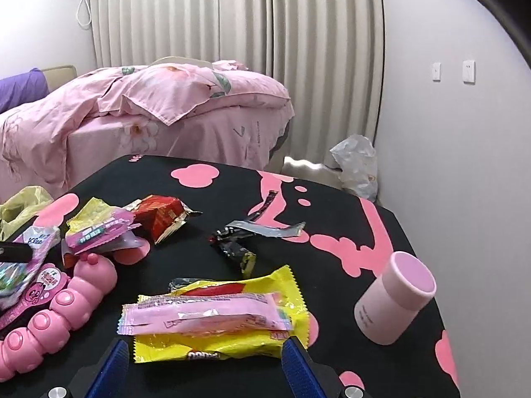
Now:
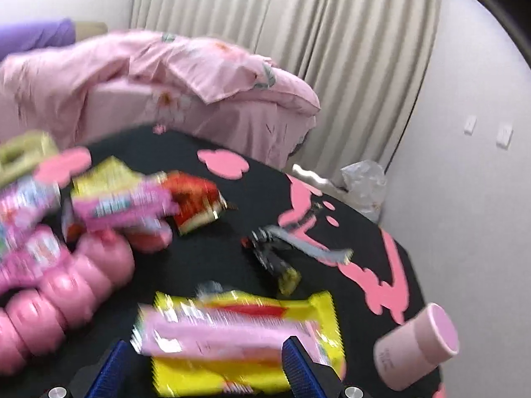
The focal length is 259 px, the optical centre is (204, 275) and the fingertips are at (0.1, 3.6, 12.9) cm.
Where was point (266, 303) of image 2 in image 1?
[224, 284]
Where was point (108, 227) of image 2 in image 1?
[89, 249]
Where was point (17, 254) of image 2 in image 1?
[30, 286]
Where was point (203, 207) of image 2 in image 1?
[170, 219]
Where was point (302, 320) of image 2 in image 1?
[262, 293]
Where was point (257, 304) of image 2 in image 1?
[216, 285]
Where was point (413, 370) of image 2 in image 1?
[393, 320]
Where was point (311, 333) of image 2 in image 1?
[270, 301]
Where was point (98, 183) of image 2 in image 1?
[83, 218]
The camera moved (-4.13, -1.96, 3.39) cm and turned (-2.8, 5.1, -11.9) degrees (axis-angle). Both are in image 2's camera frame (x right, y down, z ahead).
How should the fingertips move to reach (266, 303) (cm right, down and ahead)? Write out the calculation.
Same point in image 1: (224, 284)
Lens distortion: small
With the camera's turn undone = (224, 284) rotated by (2.8, -5.1, 11.9) degrees = (200, 273)
Parallax in x = 200 - 266 = -66 px
Pixels from centre = 200 - 204 = -4 px
Depth = (focal length * move right - pixels from centre * move ahead) / parallax = (259 * (-4.13) - (-4) * 3.39) / (-66) = (-1069.67 - (-13.56)) / (-66) = -1056.11 / (-66) = 16.0 cm
Right of the camera = (x - centre x) * depth / focal length = (266 - 204) * 16.0 / 259 = 3.8 cm
Down from the camera = (y - centre y) * depth / focal length = (303 - 275) * 16.0 / 259 = 1.7 cm
From the fingertips = (right, down, depth) - fingertips = (3.8, 1.7, 16.0) - (0.1, 3.6, 12.9) = (3.7, -1.9, 3.1) cm
Between the fingers? no
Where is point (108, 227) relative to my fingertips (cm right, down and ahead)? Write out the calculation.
Same point in image 1: (89, 249)
Lens distortion: too large to triangulate
Estimated depth ~ 13.9 cm
Right of the camera ~ -5.5 cm
Down from the camera ~ -2.8 cm
From the fingertips = (right, down, depth) - fingertips = (-5.5, -2.8, 13.9) - (0.1, 3.6, 12.9) = (-5.6, -6.4, 1.0) cm
Between the fingers? no
